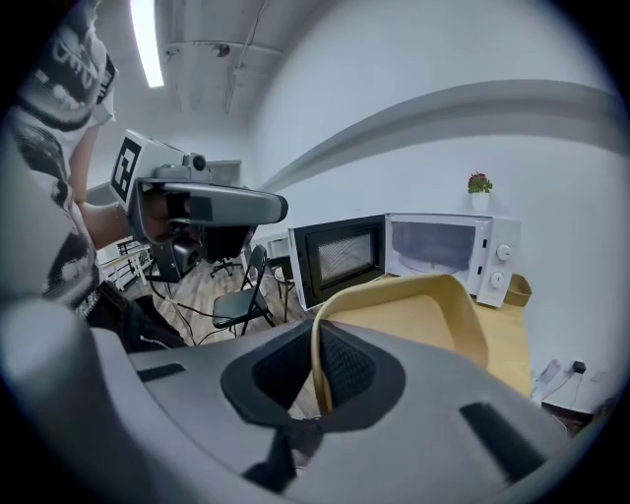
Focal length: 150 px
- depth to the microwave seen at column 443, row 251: 569 millimetres
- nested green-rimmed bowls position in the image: no nested green-rimmed bowls in this image
